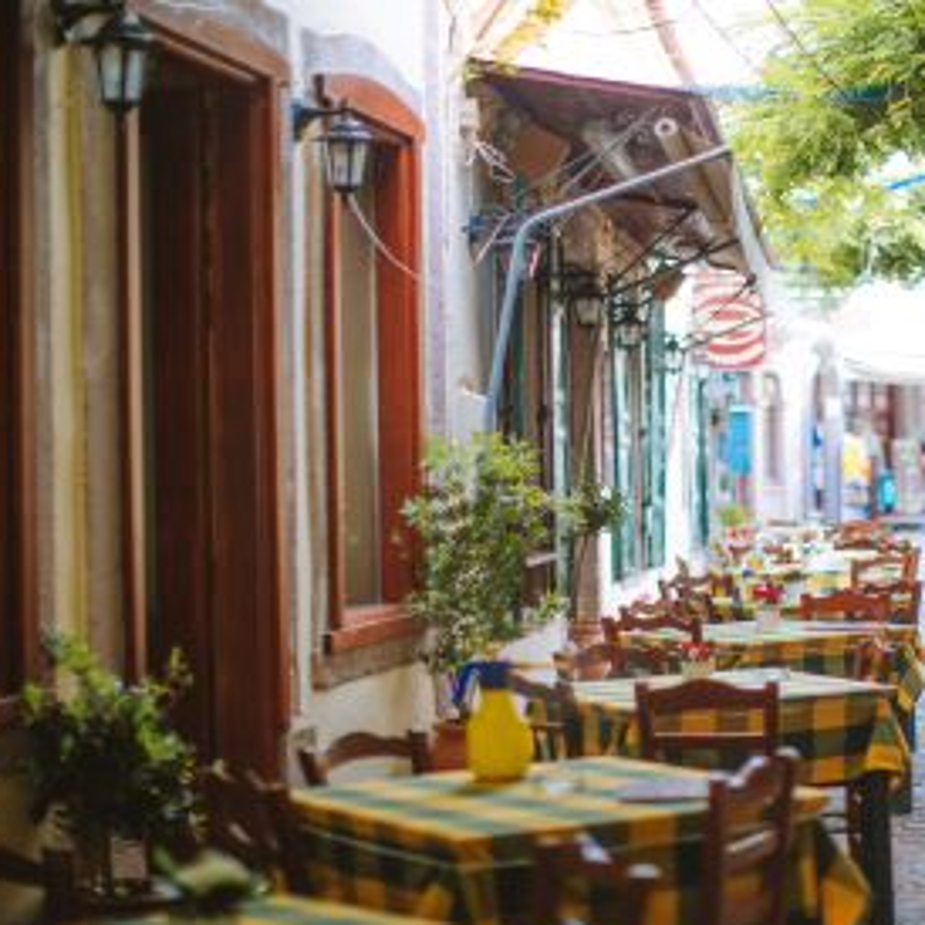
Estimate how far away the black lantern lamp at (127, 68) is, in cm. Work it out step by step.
Edges: (132, 11), (114, 111)
Actual span ≈ 29.4 cm
Span in pixels = √((132 - 114)² + (111 - 11)²) = 102 px
Focal length ≈ 2190 px
Depth = focal length × actual span / span in pixels = 2190 × 29.4 / 102 = 631.2 cm
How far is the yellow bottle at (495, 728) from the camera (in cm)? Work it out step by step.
Edges: (500, 660), (499, 783)
Actual span ≈ 30.3 cm
Span in pixels = √((500 - 499)² + (783 - 660)²) = 123 px
Depth = focal length × actual span / span in pixels = 2190 × 30.3 / 123 = 539.5 cm
